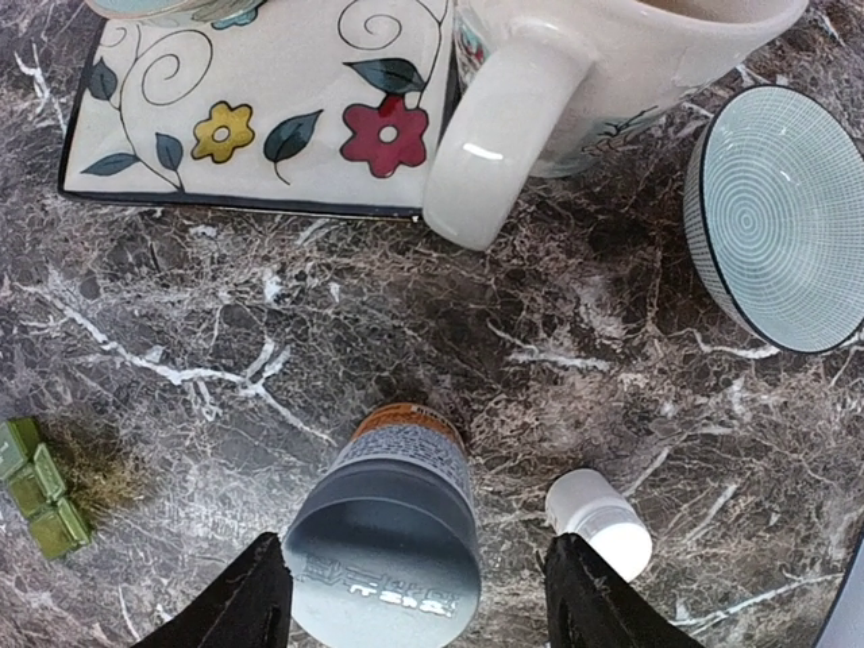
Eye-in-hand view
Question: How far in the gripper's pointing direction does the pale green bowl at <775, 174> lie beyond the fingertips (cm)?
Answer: 11.6

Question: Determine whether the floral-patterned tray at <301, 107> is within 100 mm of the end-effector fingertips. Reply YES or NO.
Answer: NO

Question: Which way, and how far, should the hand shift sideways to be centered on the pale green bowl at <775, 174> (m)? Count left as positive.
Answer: -0.165

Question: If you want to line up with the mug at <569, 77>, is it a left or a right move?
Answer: right

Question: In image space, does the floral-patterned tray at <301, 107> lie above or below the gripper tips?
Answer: above

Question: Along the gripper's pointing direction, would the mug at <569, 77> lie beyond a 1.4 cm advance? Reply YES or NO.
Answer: YES

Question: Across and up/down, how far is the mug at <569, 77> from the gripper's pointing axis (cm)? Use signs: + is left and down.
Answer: (-2.8, -9.7)

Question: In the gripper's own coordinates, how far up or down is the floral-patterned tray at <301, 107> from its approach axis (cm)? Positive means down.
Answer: -9.5

